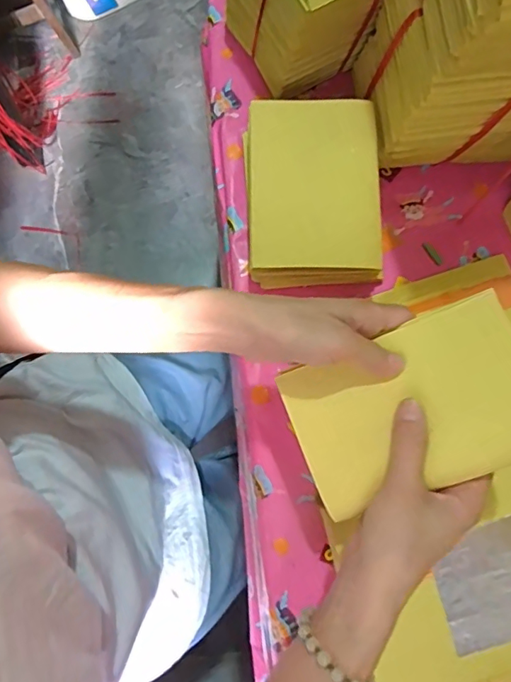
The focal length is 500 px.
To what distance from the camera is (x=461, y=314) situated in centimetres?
34.9

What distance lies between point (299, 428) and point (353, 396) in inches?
1.76

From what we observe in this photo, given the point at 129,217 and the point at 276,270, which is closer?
the point at 276,270

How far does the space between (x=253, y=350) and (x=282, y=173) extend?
0.621 ft

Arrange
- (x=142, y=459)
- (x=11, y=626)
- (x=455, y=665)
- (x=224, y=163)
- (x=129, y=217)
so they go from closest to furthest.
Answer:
(x=11, y=626) → (x=455, y=665) → (x=224, y=163) → (x=142, y=459) → (x=129, y=217)

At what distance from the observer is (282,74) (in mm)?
467

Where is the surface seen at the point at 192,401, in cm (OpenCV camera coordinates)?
(-8.2, 7.7, 65.0)

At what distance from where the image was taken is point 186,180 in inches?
50.10

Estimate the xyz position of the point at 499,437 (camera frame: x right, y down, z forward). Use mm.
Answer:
(156, 60, 335)

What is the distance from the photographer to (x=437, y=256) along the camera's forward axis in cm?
50.0

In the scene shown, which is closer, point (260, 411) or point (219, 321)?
point (219, 321)

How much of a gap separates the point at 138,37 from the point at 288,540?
1394 mm

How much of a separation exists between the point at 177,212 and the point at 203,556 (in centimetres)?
86.6

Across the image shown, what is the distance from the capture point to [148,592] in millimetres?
504

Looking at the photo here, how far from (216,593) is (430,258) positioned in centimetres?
44.2

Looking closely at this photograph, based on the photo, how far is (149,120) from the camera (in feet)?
4.174

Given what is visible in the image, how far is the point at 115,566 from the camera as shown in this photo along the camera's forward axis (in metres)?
0.471

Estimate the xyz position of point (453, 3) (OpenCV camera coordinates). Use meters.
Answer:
(0.132, -0.225, 0.320)

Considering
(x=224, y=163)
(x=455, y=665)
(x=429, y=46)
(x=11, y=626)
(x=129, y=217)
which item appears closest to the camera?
(x=11, y=626)

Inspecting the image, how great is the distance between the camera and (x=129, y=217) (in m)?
1.231

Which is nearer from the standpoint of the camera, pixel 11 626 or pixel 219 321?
pixel 11 626

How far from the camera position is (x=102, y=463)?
566 millimetres

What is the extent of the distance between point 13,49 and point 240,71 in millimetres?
1177
